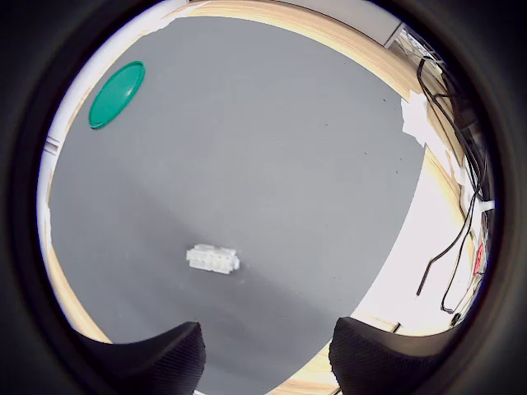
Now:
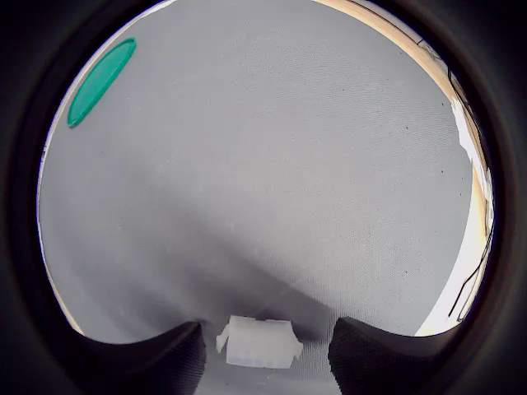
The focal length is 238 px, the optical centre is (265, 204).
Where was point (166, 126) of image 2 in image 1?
[170, 133]
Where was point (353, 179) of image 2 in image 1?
[275, 159]
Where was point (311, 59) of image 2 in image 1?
[257, 87]
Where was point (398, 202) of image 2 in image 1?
[312, 173]
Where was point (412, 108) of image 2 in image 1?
[337, 108]
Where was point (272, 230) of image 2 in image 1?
[225, 188]
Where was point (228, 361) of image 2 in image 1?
[191, 265]
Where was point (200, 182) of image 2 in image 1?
[188, 163]
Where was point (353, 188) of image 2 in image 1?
[275, 164]
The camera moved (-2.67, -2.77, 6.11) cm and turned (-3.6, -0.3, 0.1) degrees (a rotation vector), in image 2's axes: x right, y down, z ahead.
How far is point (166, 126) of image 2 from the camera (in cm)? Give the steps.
Same point in image 1: (170, 133)
Lens distortion: too large to triangulate
Estimated depth ≈ 8.2 cm
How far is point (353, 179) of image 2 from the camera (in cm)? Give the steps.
Same point in image 1: (275, 159)
Lens distortion: too large to triangulate
Estimated depth ≈ 8.3 cm
